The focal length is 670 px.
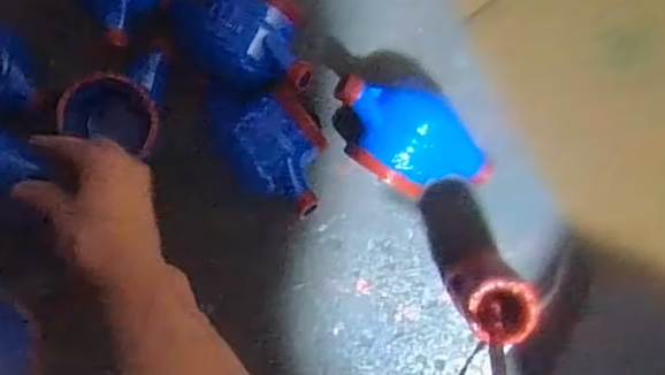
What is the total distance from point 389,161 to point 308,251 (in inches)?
5.07

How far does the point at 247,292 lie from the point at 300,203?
12.7 cm

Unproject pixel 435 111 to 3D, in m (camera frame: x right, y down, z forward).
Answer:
(0.088, -0.066, 0.573)

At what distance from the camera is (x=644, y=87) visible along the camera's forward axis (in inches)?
20.37

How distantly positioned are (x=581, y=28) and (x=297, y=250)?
317 mm

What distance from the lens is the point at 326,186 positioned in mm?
622

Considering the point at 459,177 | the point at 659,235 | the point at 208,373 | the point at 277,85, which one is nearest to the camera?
the point at 208,373

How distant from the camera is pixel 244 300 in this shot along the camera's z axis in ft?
2.083

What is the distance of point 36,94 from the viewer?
1.826 feet

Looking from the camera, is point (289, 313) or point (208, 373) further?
point (289, 313)

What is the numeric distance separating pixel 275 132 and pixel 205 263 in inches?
6.34

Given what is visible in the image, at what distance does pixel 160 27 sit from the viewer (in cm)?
59.3

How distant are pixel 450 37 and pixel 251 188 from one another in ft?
0.767

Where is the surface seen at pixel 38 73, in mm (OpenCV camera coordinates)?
(-245, -95, 556)

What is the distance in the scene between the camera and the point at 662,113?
501 mm

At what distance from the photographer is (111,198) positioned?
0.427 m

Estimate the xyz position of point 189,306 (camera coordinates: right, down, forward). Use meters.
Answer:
(-0.088, 0.073, 0.411)

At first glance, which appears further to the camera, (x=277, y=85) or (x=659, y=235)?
(x=277, y=85)

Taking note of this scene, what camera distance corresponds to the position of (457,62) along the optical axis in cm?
61.6

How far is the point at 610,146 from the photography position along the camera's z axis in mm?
546

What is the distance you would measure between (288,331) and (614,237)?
0.993 feet

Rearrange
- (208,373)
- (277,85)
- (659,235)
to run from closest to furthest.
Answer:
1. (208,373)
2. (659,235)
3. (277,85)

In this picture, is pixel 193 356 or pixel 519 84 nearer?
pixel 193 356
